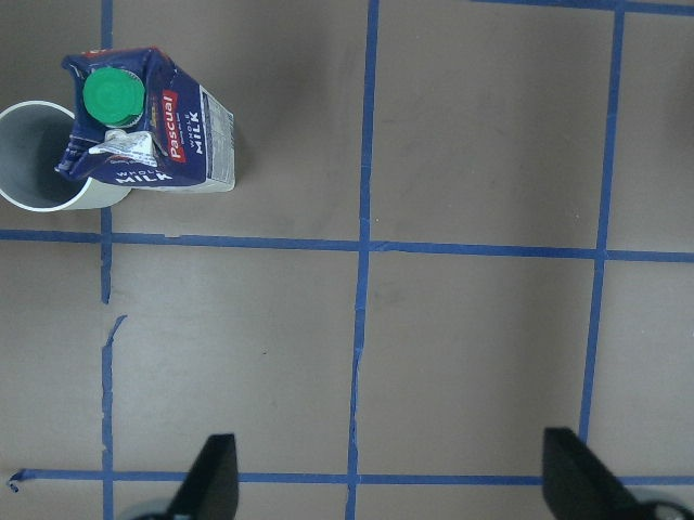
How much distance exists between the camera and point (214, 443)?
139 millimetres

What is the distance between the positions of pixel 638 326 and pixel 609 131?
0.657 feet

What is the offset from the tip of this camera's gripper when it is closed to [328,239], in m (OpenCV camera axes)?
(-0.032, -0.077, 0.330)

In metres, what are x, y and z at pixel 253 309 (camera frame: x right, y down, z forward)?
(-0.094, 0.048, 0.494)

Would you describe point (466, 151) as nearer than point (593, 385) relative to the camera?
Yes

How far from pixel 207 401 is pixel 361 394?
0.154 metres

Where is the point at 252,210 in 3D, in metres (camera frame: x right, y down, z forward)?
(-0.093, -0.047, 0.484)

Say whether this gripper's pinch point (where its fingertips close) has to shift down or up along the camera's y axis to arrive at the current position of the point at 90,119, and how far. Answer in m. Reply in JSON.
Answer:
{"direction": "up", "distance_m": 0.137}

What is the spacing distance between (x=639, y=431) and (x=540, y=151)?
313 millimetres

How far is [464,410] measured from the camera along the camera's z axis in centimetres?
51.6

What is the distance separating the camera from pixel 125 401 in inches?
19.59

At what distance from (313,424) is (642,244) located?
14.89 inches

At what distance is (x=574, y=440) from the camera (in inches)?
5.32

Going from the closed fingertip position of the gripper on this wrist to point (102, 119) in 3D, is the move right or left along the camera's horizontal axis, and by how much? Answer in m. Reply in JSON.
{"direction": "left", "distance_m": 0.149}

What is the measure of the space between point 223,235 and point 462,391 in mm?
285

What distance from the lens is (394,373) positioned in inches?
20.02

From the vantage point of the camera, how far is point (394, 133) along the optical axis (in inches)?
19.00

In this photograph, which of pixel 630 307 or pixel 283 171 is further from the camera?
pixel 630 307

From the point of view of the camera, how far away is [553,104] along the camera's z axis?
48.7 centimetres

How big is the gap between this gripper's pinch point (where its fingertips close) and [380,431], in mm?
374

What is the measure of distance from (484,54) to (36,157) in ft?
1.366

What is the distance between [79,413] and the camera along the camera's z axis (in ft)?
1.628

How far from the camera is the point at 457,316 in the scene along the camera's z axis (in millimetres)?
506

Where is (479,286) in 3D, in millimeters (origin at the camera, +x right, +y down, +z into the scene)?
(130, 26, 503)
